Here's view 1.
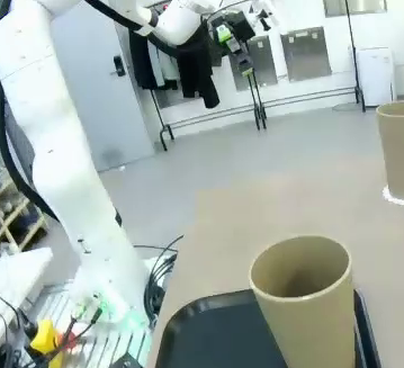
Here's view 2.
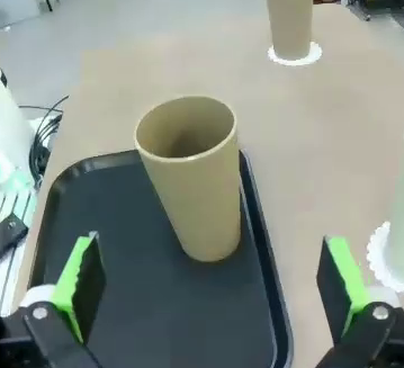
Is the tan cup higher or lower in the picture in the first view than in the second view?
Lower.
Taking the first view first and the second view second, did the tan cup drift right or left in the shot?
Left.
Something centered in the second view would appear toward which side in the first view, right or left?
Right.
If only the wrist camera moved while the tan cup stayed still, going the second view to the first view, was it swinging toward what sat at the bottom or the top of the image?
The top.
